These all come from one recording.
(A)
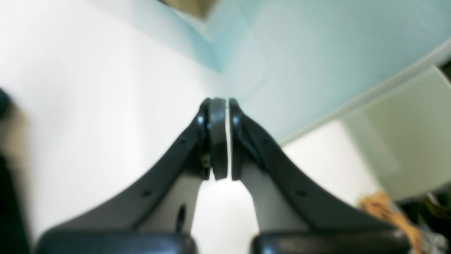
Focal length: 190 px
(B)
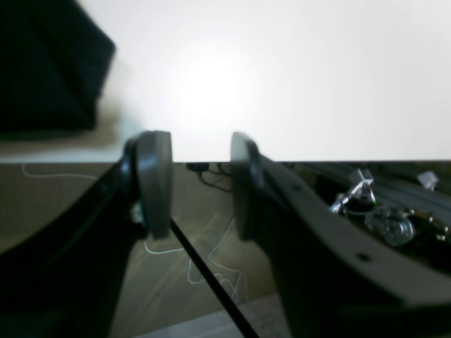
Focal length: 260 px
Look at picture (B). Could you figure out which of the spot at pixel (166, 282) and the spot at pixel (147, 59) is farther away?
the spot at pixel (166, 282)

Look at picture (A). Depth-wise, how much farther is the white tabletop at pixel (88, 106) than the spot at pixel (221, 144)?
79 millimeters

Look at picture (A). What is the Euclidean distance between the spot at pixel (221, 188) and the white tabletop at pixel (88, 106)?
164 millimeters

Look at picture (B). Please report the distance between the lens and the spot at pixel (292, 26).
175 millimeters

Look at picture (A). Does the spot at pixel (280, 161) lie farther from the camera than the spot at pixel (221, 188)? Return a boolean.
false

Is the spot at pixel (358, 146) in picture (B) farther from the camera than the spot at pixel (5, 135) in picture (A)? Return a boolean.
true

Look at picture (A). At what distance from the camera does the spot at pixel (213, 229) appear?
200 millimeters

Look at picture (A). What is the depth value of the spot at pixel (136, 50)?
253 millimeters

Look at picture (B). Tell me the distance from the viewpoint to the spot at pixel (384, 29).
230 millimeters

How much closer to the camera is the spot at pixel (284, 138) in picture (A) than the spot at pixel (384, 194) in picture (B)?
107 millimeters

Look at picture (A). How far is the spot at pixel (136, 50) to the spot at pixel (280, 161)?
254 millimeters

